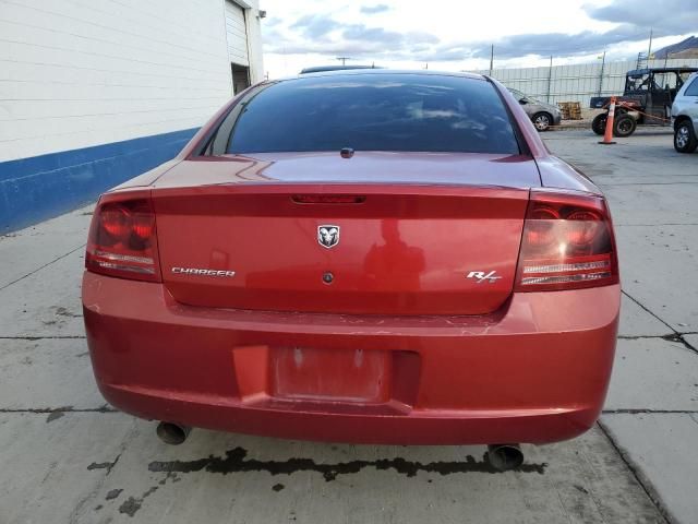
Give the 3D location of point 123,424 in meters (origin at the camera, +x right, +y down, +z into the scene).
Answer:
(-1.09, 0.78, 2.61)

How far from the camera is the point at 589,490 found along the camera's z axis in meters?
2.12

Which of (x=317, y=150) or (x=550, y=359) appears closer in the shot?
(x=550, y=359)

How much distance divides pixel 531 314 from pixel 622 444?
116cm

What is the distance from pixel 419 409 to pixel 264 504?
804mm

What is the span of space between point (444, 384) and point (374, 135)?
3.95 feet

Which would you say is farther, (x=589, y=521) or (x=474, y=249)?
(x=589, y=521)

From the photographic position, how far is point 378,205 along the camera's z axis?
164 centimetres

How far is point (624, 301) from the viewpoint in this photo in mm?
3947

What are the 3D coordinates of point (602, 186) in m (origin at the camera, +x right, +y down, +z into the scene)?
(4.05, -1.21, 8.60)

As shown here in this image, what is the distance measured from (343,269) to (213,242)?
0.43 metres

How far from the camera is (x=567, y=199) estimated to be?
1693 mm

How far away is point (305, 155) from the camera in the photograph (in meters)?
2.17

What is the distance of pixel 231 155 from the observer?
231 cm

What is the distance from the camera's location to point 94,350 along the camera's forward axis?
1.93m

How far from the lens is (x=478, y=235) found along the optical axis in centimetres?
165

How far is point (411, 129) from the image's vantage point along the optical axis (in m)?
2.45

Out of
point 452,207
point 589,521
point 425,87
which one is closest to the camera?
point 452,207

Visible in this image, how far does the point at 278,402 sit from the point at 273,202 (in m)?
0.65

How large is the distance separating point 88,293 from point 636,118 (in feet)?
59.7

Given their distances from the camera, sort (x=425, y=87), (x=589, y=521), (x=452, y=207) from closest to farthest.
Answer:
(x=452, y=207) < (x=589, y=521) < (x=425, y=87)

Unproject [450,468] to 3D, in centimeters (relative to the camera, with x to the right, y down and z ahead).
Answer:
(43, 86, 225)

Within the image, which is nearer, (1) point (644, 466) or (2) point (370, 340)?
(2) point (370, 340)
